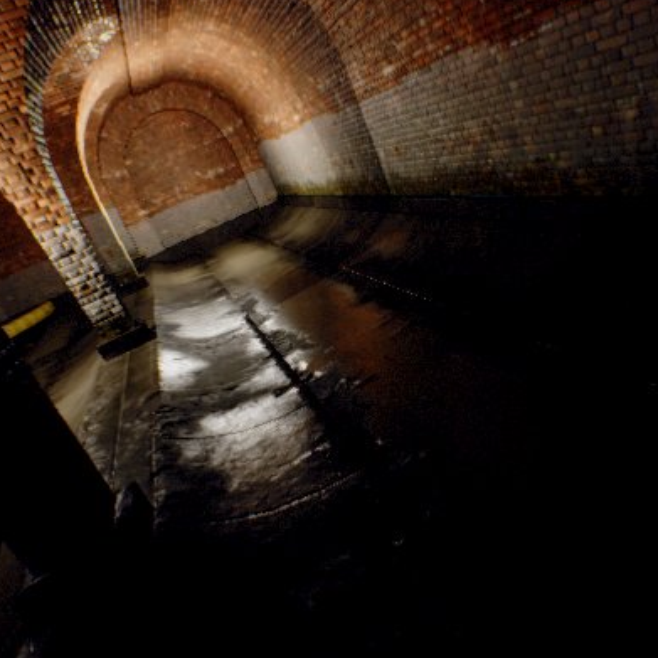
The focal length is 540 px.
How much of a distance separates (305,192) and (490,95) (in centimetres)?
908

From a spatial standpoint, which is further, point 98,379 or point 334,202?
point 334,202

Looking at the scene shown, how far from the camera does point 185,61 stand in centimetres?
1324

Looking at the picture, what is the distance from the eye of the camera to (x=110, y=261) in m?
12.0

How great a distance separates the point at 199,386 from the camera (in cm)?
580

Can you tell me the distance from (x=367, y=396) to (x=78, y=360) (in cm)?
685

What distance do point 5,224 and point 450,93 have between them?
14480mm

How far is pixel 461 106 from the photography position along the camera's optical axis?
6.14m

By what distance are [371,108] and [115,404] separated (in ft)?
18.6

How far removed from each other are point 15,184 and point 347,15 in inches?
188

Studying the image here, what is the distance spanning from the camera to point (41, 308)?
52.0ft

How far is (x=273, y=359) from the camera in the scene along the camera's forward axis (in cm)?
612

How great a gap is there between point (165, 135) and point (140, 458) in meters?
14.3

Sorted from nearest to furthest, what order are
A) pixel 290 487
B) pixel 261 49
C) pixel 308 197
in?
pixel 290 487
pixel 261 49
pixel 308 197

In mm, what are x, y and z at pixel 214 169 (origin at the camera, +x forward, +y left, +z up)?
(17091, 3540, 4980)

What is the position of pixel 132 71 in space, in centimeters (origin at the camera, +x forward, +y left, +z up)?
(1236, 437, 575)

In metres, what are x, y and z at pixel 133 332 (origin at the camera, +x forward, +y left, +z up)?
(7.53, 2.64, -0.05)

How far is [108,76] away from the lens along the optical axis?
11.8 metres

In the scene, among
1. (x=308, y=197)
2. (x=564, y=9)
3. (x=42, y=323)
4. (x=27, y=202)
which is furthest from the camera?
(x=42, y=323)

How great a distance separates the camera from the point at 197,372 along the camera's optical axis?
6241 mm

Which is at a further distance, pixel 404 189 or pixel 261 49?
pixel 261 49

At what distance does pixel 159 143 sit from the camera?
1647cm

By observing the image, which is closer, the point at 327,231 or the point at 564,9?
the point at 564,9
